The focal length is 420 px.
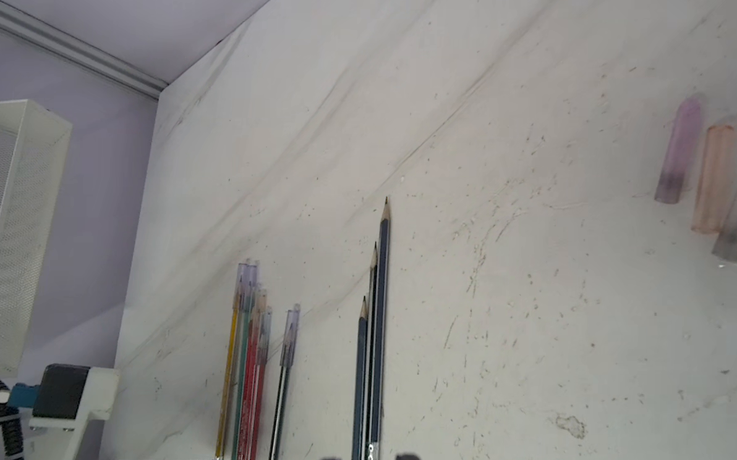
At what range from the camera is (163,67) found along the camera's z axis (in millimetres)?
762

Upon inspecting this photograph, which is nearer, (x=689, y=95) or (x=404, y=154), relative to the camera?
(x=689, y=95)

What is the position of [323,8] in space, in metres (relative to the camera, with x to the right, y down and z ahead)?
(-0.049, -0.221, 0.453)

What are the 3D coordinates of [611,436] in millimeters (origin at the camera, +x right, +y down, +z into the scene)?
(119, 94, 203)

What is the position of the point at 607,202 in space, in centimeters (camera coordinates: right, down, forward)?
(12.9, -1.3, 22.7)

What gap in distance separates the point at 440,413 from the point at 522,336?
0.07 m

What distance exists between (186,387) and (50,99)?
520 millimetres

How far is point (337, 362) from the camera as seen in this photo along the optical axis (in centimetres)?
33.2

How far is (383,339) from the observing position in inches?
12.05

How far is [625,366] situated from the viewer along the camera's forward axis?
8.09 inches

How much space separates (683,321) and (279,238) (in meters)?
0.33

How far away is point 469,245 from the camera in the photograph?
0.28m

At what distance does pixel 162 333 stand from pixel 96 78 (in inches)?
18.27

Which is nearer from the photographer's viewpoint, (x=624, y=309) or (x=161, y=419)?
(x=624, y=309)

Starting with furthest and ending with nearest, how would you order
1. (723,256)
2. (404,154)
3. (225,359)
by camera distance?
(225,359) > (404,154) > (723,256)

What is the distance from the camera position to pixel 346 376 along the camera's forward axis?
0.32 metres

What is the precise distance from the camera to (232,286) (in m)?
0.46

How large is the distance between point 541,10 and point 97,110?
745 millimetres

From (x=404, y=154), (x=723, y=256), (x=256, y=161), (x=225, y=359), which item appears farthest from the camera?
(x=256, y=161)

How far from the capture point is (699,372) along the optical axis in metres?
0.19

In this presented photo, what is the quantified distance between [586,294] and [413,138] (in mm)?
167

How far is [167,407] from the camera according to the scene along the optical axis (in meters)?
0.51
